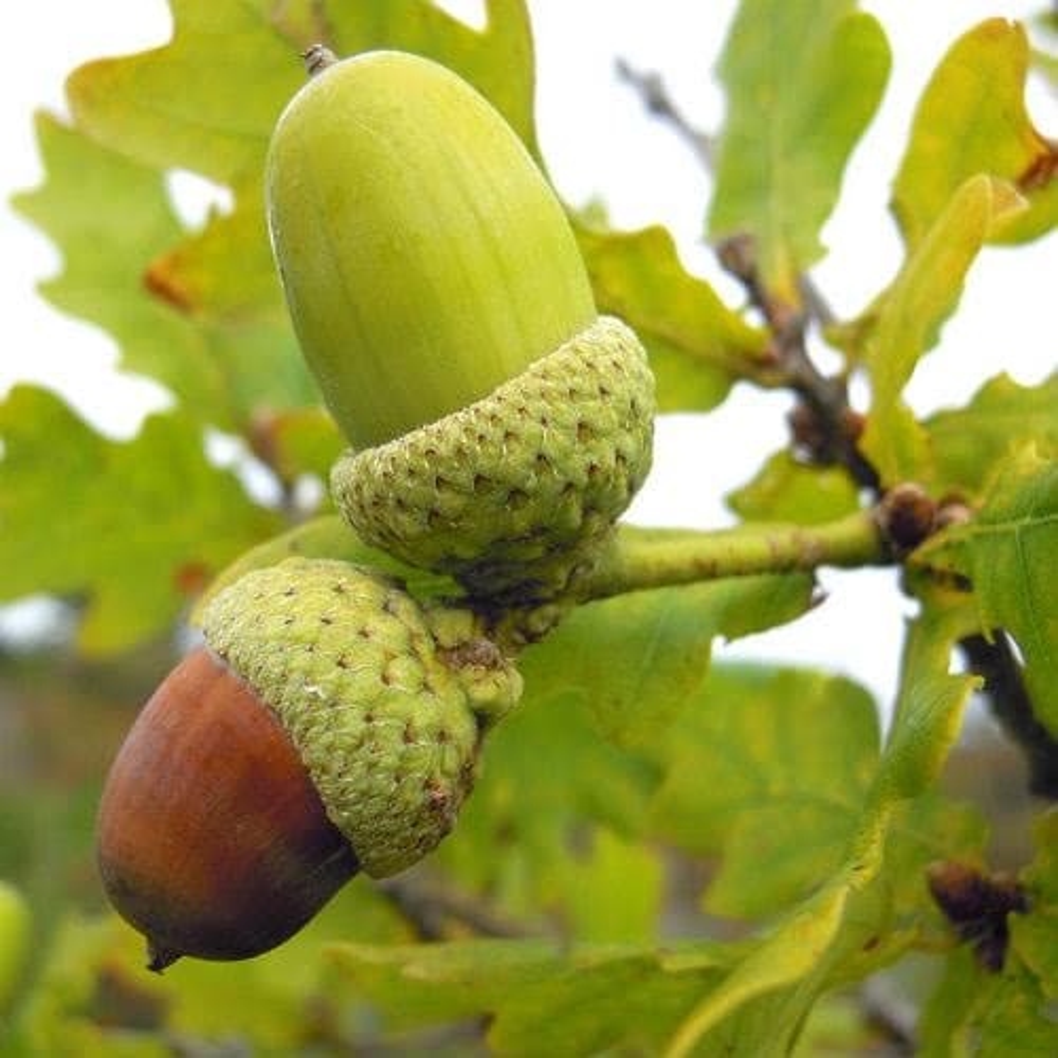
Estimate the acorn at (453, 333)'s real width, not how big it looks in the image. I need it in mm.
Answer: 15 millimetres.
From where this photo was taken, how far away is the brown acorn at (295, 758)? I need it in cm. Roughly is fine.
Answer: 11 centimetres.
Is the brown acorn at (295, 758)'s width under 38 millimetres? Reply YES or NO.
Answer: YES.
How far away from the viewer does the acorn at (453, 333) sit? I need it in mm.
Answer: 117 millimetres.
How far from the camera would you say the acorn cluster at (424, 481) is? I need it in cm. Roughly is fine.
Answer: 12 centimetres.
